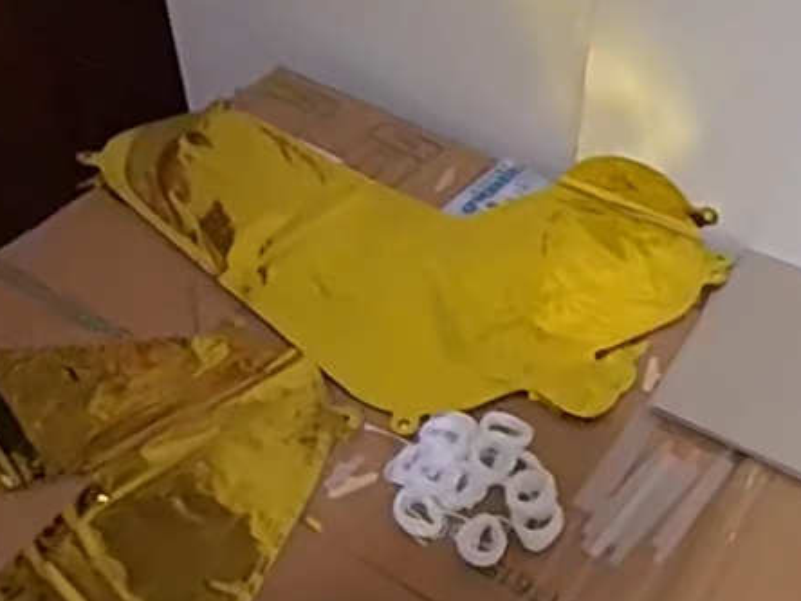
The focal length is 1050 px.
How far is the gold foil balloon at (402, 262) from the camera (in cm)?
70.6
